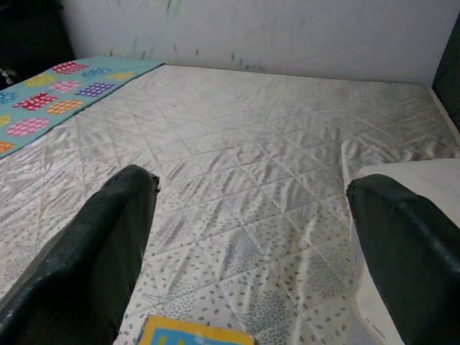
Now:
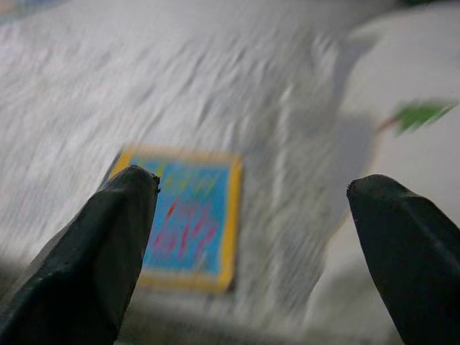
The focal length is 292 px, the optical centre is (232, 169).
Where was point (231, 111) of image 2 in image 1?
[252, 259]
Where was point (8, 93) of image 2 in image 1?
[59, 226]
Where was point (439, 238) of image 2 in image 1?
on the gripper
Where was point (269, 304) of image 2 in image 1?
out of view
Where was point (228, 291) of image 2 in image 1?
out of view
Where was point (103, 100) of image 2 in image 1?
hidden
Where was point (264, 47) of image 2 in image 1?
[291, 160]
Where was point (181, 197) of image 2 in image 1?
out of view
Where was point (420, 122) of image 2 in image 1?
out of view
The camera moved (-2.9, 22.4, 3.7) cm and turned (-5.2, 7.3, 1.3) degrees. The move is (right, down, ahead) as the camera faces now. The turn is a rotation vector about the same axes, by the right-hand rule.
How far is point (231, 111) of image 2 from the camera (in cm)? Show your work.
Match in image 1: (252, 259)
Lens distortion: small
Without the rotation = (252, 259) rotated by (5.2, -7.3, -1.3) degrees = (216, 231)
Disparity in y = 231 - 111 = 120 px
Pixels from centre = 231 - 169 = 62 px
Depth = (focal length · move down - pixels from centre · move ahead) / disparity = (292 · 22.4 - 62 · 3.7) / 120 = (6540.8 - 229.4) / 120 = 6311.4 / 120 = 52.6 cm
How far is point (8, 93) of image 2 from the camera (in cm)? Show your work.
Match in image 1: (59, 226)
Lens distortion: small
Without the rotation = (59, 226) rotated by (5.2, -7.3, -1.3) degrees = (9, 207)
Disparity in y = 207 - 93 = 114 px
Pixels from centre = 207 - 169 = 38 px
Depth = (focal length · move down - pixels from centre · move ahead) / disparity = (292 · 22.4 - 38 · 3.7) / 114 = (6540.8 - 140.6) / 114 = 6400.2 / 114 = 56.1 cm
